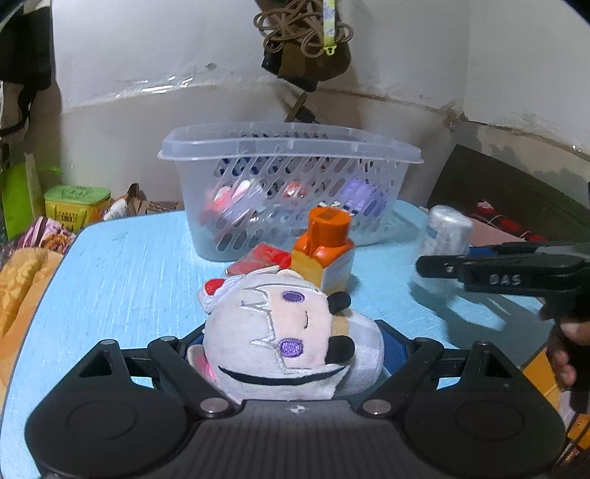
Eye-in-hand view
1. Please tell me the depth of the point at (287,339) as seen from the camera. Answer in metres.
about 0.089 metres
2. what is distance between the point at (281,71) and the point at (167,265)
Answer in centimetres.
about 70.1 centimetres
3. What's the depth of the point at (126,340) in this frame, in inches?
about 7.1 inches
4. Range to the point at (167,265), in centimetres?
about 26.7 centimetres
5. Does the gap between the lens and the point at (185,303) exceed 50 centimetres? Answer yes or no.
no
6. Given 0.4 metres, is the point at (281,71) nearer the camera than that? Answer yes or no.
no
